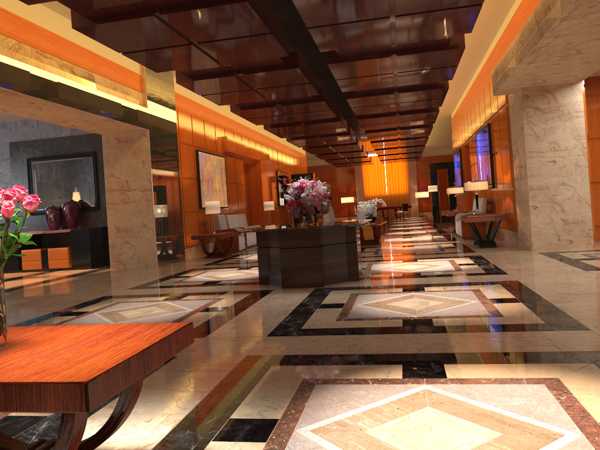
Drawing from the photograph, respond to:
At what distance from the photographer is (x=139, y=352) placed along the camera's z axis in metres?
1.67

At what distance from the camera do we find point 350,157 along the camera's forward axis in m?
25.7

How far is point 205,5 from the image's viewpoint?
5.82m

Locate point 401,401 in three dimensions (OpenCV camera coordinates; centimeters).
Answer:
(49, 95, 251)

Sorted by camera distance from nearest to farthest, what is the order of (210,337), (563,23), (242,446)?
(242,446) < (210,337) < (563,23)

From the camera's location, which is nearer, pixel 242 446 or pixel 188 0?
pixel 242 446

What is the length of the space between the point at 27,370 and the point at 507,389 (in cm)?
214

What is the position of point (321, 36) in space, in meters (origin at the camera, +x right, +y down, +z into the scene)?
(0.29, -2.28, 7.06)

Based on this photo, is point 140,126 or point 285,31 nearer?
point 285,31

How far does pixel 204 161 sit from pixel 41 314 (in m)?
7.80

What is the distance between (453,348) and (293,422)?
142 cm

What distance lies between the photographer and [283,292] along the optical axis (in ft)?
20.0

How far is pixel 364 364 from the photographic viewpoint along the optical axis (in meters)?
3.13

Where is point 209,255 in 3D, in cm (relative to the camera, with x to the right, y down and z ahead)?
(-204, 115, 1169)

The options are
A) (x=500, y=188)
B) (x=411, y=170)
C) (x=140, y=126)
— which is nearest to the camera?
(x=140, y=126)

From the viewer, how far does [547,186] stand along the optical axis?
860cm

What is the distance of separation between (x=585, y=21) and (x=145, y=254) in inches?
328

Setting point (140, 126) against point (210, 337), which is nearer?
point (210, 337)

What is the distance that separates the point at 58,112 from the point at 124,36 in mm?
2362

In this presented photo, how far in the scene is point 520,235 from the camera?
375 inches

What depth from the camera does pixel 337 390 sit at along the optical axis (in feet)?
8.91

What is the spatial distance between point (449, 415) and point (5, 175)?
41.2 ft

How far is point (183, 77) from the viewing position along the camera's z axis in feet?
29.4
